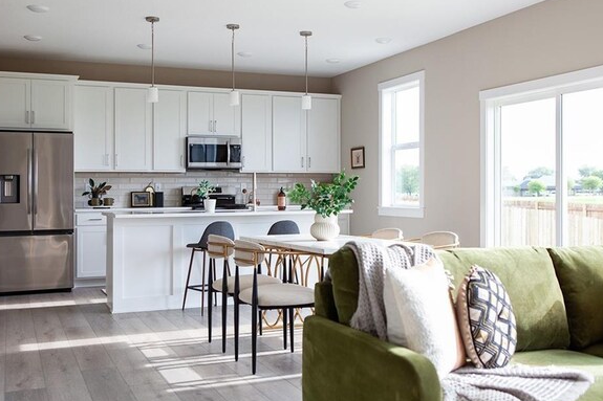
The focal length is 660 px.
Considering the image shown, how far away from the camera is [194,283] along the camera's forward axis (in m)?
6.21

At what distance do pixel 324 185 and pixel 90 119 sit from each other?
4.12 m

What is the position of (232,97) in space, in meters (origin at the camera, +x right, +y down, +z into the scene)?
(-0.65, -0.96, 6.21)

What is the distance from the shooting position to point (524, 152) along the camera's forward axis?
19.3ft

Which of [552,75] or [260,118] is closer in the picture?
[552,75]

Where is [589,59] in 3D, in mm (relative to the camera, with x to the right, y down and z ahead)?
(2194, -1077, 5065)

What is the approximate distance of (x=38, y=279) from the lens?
714 cm

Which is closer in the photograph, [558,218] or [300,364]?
[300,364]

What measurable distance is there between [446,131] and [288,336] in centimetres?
293

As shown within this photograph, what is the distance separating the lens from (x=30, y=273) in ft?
23.3

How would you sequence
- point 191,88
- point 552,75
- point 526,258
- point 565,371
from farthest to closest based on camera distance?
point 191,88
point 552,75
point 526,258
point 565,371

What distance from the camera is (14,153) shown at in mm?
7014

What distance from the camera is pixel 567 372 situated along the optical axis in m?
2.39

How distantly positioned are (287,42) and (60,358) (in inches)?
160

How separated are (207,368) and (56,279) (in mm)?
3722

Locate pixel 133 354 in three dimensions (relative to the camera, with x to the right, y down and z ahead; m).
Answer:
(-1.13, 1.04, 4.46)

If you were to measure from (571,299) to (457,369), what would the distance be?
85 centimetres

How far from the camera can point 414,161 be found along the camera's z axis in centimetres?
750

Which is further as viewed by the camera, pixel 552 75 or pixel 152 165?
pixel 152 165

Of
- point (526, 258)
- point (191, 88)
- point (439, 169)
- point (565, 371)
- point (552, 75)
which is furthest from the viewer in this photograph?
point (191, 88)

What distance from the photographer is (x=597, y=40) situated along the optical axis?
500 centimetres

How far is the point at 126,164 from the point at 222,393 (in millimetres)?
4878

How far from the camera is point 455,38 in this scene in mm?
6588
